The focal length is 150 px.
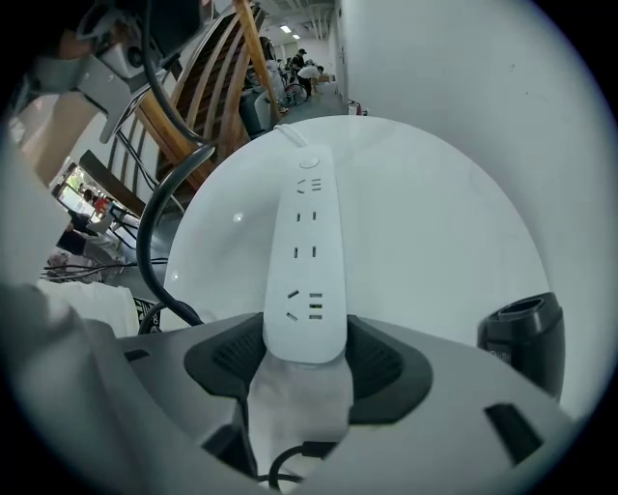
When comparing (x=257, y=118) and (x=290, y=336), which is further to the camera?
(x=257, y=118)

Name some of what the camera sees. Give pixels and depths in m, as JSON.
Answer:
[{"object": "stiff power strip", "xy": [306, 251], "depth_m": 0.099}]

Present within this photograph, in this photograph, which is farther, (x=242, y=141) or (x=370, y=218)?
(x=242, y=141)

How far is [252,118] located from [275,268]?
2.423 metres

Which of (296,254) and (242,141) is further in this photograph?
(242,141)

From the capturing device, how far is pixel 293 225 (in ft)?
0.359

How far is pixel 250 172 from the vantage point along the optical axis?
0.211 metres

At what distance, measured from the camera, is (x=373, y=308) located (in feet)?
0.359

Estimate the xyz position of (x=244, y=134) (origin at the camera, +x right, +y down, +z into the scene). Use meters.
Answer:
(-0.897, -1.542, 1.641)

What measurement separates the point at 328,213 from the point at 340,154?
0.491ft

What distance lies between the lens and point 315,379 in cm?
9.2

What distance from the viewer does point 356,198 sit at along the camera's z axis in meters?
0.159

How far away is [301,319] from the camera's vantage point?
83 millimetres

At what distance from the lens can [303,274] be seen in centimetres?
9.5

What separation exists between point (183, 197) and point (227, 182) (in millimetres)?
1928

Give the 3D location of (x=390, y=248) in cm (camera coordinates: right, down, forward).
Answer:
(7.7, 0.3, 12.9)

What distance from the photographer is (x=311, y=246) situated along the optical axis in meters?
0.100

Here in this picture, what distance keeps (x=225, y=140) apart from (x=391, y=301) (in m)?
2.004
